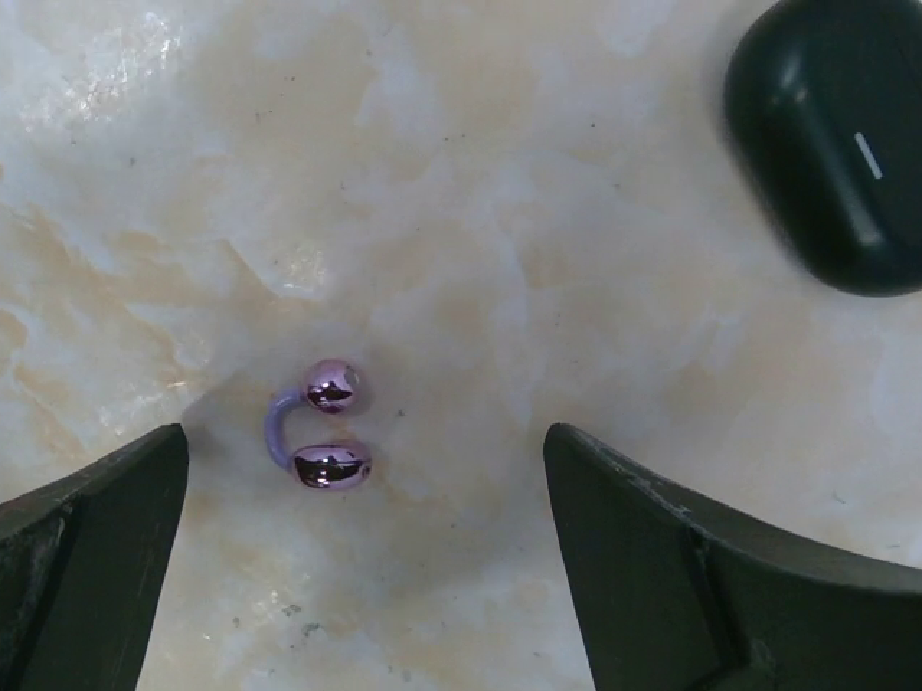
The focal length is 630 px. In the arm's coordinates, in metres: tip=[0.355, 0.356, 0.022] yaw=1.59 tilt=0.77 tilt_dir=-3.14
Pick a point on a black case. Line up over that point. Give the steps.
Black case: at (850, 108)
Spot straight below the gripper: (365, 435)
Offset right in the picture ≈ 0.094 m
Offset up in the picture ≈ 0.070 m
Picture right, in the arm's axes = (cos(yaw), sin(yaw)) = (cos(1.59), sin(1.59)) = (-0.019, 1.000)
Picture up, in the arm's axes = (-sin(yaw), cos(yaw)) = (-1.000, -0.019)
Move = offset right × picture right + offset up × picture up = 0.094 × (-0.019, 1.000) + 0.070 × (-1.000, -0.019) = (-0.072, 0.093) m
Target = tip + move = (0.355, 0.356) + (-0.072, 0.093) = (0.283, 0.449) m
Distance to move = √((-0.072)² + 0.093²) = 0.118 m
Lined up before moving (within 0.02 m)? 0.118 ≥ 0.02, so no
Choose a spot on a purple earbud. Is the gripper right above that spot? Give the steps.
Purple earbud: at (333, 467)
Spot straight below the gripper: (365, 435)
Offset right in the picture ≈ -0.007 m
Offset up in the picture ≈ -0.005 m
Picture right, in the arm's axes = (cos(yaw), sin(yaw)) = (cos(1.59), sin(1.59)) = (-0.019, 1.000)
Picture up, in the arm's axes = (-sin(yaw), cos(yaw)) = (-1.000, -0.019)
Move = offset right × picture right + offset up × picture up = -0.007 × (-0.019, 1.000) + (-0.005) × (-1.000, -0.019) = (0.005, -0.007) m
Target = tip + move = (0.355, 0.356) + (0.005, -0.007) = (0.360, 0.349) m
Distance to move = √(0.005² + (-0.007)²) = 0.009 m
Lined up (within 0.02 m)? 0.009 < 0.02, so yes
